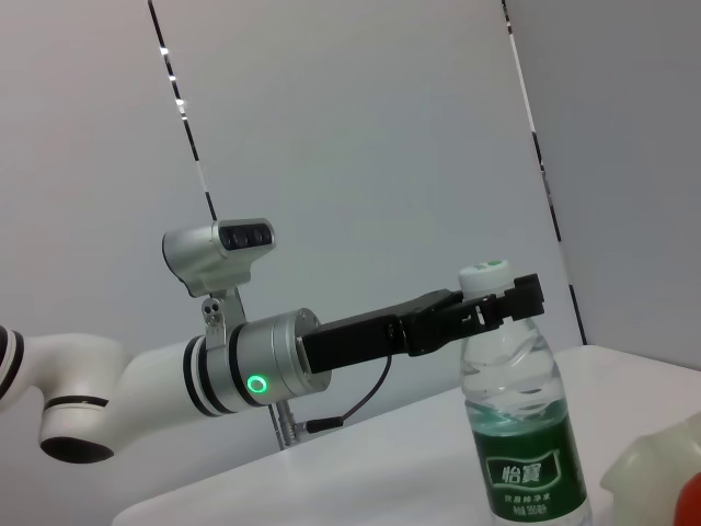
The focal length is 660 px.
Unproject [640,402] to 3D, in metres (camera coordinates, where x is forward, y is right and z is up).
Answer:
(0.633, 0.267, -0.131)

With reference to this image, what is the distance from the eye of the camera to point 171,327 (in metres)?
0.75

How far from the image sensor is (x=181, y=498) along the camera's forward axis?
70.6 centimetres

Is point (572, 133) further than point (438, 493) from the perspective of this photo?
Yes

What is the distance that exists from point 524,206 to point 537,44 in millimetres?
192

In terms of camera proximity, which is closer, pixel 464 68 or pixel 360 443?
pixel 360 443

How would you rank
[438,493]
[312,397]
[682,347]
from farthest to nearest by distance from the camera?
1. [312,397]
2. [682,347]
3. [438,493]

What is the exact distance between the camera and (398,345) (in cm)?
41.7

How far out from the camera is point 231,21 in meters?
0.75

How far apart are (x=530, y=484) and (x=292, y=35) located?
1.877 ft

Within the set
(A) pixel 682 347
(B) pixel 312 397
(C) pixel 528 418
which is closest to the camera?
(C) pixel 528 418

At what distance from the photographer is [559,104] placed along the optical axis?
2.518 ft

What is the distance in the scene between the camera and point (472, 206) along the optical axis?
2.691ft

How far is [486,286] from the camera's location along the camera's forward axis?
0.40 metres

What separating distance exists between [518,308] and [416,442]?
324mm

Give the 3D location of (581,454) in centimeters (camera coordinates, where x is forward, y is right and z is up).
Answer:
(56.1, 18.7, -15.9)

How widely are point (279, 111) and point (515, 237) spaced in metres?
0.33

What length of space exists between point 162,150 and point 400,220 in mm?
285

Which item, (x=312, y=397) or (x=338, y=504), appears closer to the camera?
(x=338, y=504)

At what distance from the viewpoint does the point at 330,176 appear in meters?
0.78

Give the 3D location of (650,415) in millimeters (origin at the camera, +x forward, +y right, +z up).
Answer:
(600, 262, -136)

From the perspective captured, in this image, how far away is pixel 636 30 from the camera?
62.5 centimetres

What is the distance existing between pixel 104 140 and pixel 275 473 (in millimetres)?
403
